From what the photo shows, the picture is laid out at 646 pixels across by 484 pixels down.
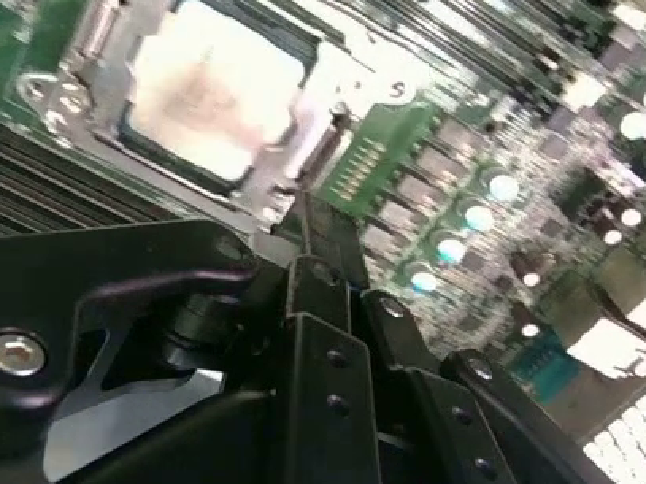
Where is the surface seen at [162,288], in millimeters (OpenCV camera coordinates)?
(-25, 7, 94)

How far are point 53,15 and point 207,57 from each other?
0.154 feet

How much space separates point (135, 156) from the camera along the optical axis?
0.635ft

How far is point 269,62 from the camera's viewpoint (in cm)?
18.1

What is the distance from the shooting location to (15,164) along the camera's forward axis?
19.5cm

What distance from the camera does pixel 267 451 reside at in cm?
7.5

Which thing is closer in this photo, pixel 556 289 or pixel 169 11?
pixel 169 11

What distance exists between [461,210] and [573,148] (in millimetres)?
40

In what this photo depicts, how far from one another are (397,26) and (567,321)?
0.115 meters

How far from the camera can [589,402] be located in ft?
0.747

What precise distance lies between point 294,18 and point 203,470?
14.0 cm

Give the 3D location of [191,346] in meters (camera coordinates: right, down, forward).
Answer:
(-0.023, 0.018, 0.106)

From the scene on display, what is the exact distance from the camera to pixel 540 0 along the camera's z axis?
0.183 metres

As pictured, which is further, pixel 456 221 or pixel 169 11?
pixel 456 221

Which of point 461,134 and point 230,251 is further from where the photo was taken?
point 461,134

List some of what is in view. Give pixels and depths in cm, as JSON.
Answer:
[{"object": "chip", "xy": [210, 92], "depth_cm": 18.4}]

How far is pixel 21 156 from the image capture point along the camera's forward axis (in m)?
0.194

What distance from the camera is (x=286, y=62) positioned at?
7.13 inches
